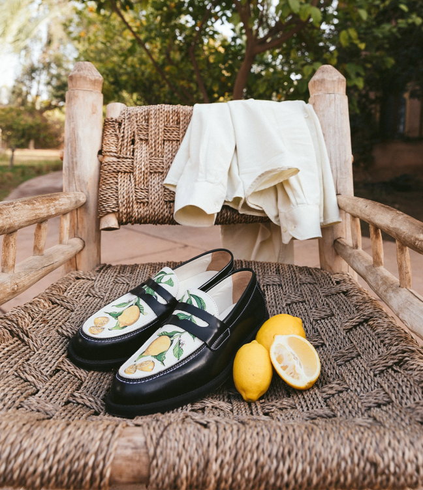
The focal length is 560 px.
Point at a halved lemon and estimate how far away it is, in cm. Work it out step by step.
Pixel: (295, 361)
Edges: (277, 335), (312, 385)
Span in the image = sqrt((312 - 277)^2 + (385 - 335)^2) = 61 px
Actual span: about 8.0 cm
Distance = focal length * actual span / span in the image = 560 * 8.0 / 61 = 73.4 cm
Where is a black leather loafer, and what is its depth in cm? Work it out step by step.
Pixel: (142, 311)
Edges: (73, 361), (228, 251)
Span in the image = sqrt((228 - 73)^2 + (361 - 251)^2) = 190 px
Actual span: about 27.1 cm
Distance = focal length * actual span / span in the image = 560 * 27.1 / 190 = 79.9 cm
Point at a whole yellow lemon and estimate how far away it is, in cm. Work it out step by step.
Pixel: (252, 371)
Edges: (251, 401), (253, 340)
Span in the image = sqrt((253 - 251)^2 + (401 - 340)^2) = 61 px
Actual span: about 7.6 cm
Distance = focal length * actual span / span in the image = 560 * 7.6 / 61 = 69.8 cm
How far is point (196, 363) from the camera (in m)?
0.684
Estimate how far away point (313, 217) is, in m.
0.984
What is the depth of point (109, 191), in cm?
103.5
